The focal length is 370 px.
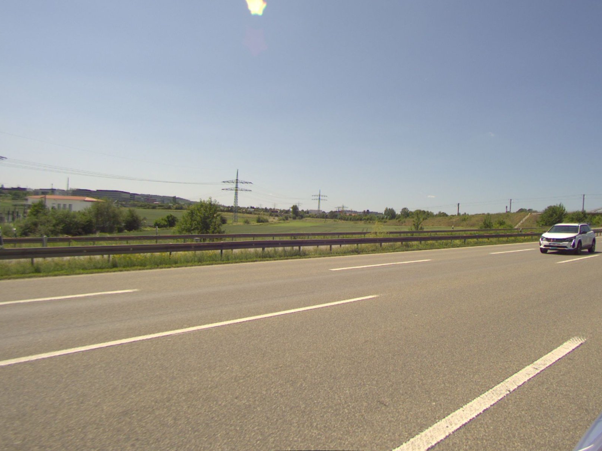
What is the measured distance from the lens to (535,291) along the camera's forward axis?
8049mm

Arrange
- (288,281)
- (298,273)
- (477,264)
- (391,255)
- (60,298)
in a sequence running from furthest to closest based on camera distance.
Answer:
(391,255), (477,264), (298,273), (288,281), (60,298)

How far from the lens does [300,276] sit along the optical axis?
34.4 feet

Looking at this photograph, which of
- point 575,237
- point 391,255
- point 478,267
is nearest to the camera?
point 478,267

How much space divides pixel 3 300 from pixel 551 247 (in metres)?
22.5

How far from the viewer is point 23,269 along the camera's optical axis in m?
11.2

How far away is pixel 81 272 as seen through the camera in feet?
37.6

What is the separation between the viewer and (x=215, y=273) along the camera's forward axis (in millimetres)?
11381

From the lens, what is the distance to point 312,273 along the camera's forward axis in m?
11.3

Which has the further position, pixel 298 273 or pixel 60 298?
pixel 298 273

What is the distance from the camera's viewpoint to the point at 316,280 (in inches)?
381

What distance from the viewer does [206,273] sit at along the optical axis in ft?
36.9

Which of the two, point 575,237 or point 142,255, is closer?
point 142,255

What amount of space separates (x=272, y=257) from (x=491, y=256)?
9.92m

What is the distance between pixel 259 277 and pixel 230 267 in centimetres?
293

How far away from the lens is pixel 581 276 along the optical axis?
1035 cm

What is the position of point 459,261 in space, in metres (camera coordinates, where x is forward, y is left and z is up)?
(14.72, -6.35, -1.39)

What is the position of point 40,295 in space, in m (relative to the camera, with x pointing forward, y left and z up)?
(7.91, 5.30, -1.38)

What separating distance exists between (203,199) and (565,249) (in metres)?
28.8

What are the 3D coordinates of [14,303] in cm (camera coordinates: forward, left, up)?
(720, 530, -138)

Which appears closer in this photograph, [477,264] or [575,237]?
[477,264]

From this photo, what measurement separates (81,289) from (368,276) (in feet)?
23.4

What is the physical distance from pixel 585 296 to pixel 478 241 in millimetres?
21379
